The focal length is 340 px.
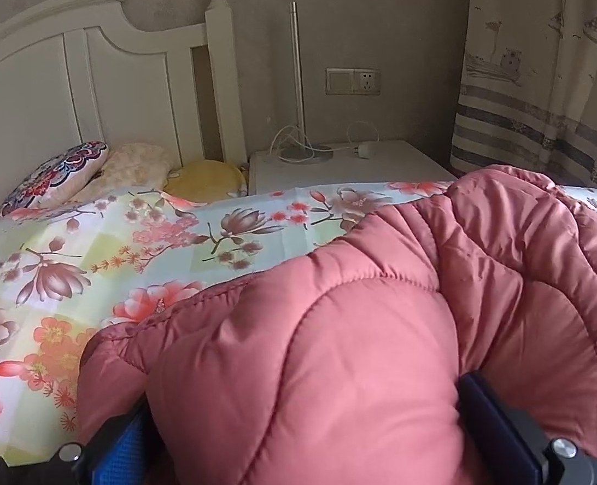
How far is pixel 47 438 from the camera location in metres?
0.136

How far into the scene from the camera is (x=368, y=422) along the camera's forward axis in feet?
0.208

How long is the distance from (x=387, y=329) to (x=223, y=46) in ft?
3.386

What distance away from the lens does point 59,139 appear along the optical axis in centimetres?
87.0

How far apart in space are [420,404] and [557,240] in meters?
0.104

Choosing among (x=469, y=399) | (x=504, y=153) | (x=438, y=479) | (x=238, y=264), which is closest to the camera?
(x=438, y=479)

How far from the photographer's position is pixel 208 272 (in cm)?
28.3

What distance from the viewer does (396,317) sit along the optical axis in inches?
3.50

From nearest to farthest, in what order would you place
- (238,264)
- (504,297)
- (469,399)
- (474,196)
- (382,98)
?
(469,399) → (504,297) → (474,196) → (238,264) → (382,98)

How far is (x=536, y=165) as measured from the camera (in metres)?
0.708

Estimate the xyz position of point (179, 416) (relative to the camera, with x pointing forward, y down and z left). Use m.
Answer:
(0.070, 0.041, 0.030)

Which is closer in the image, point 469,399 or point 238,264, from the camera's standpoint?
point 469,399

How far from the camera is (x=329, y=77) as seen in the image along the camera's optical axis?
101.1 centimetres

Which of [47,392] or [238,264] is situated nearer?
[47,392]

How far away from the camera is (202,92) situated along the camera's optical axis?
944mm

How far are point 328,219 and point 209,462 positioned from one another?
299mm

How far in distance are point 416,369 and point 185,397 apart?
0.059m

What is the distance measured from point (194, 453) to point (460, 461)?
0.068m

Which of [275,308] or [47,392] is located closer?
[275,308]

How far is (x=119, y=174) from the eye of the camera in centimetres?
77.7

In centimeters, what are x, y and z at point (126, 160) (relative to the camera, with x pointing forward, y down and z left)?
(84.3, -24.5, 48.4)

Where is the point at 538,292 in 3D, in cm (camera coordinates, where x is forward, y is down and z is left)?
(10.4, 1.6, -9.3)

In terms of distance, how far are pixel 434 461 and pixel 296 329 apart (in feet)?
0.155
